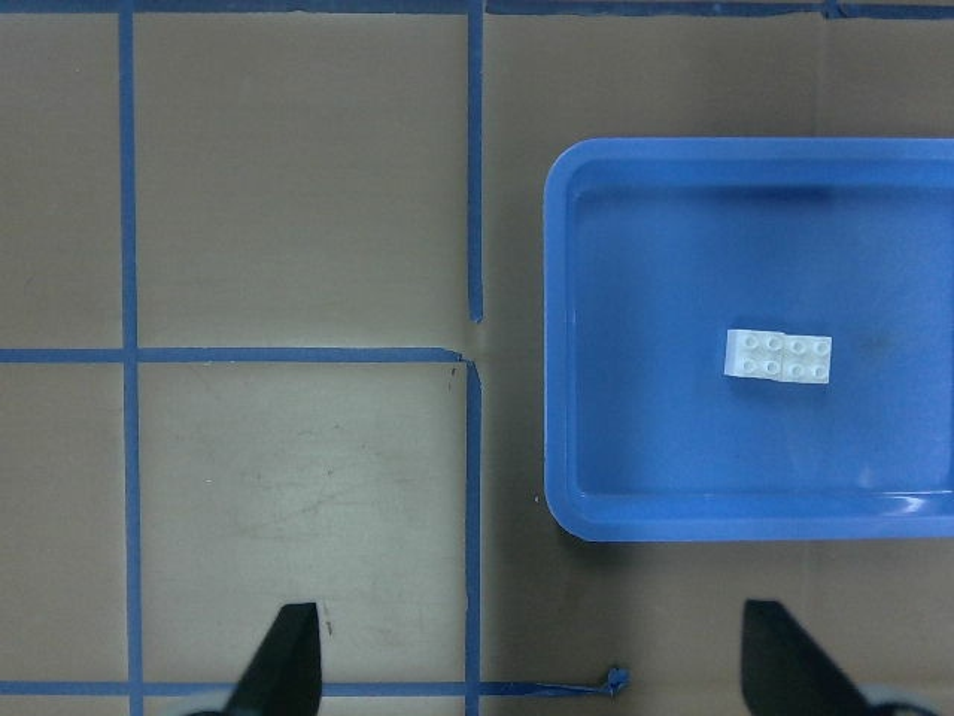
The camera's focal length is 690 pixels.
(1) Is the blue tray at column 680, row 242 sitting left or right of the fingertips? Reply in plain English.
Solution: With respect to the fingers, the blue tray is located on the right.
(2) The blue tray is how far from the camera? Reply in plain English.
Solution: The z-distance from the camera to the blue tray is 0.482m.
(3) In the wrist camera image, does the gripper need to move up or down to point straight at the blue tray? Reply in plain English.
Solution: To be aimed dead at the blue tray, I should move in my camera view up.
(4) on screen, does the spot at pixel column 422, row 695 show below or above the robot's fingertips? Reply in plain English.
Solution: The spot at pixel column 422, row 695 appears below the robot's fingertips in the photo.
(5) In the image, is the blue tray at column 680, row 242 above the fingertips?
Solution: Yes.
